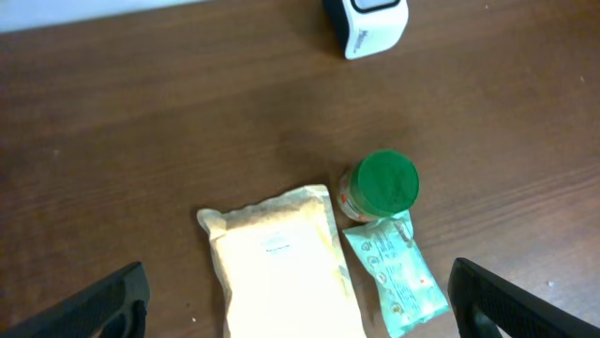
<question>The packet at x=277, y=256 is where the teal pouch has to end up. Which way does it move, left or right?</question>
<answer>left</answer>
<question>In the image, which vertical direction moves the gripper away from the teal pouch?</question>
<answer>up</answer>
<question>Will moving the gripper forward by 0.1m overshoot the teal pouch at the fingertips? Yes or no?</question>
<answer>no</answer>
